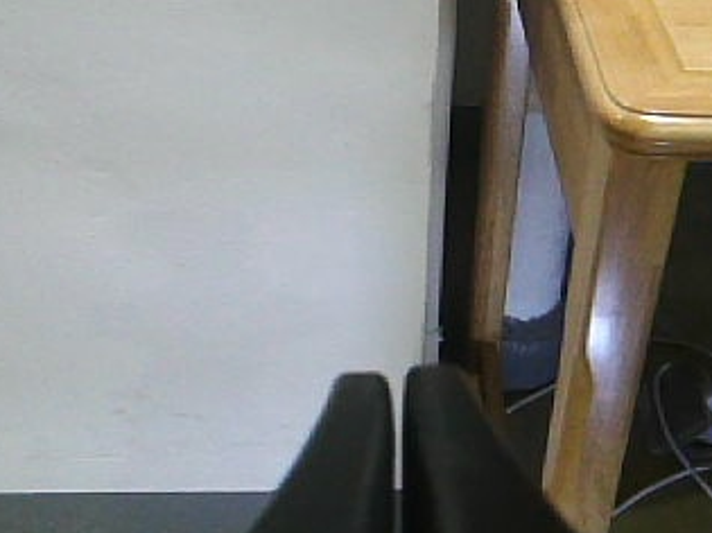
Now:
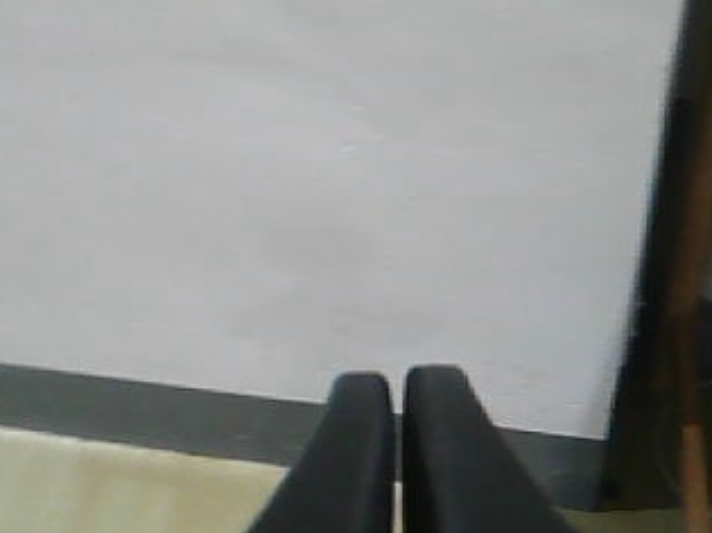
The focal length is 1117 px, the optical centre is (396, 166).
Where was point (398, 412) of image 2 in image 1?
moved
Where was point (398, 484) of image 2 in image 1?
on the gripper
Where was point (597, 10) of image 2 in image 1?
[350, 46]
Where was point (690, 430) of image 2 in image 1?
hidden
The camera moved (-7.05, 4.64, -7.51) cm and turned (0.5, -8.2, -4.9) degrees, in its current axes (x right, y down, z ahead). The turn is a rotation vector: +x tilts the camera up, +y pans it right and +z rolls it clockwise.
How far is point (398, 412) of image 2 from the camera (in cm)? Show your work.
Same point in image 1: it moved, so can't triangulate
Depth by eye ≈ 8.4 cm
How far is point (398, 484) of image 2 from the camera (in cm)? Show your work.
Same point in image 1: it moves with the camera, so can't triangulate
Depth by eye ≈ 8.3 cm
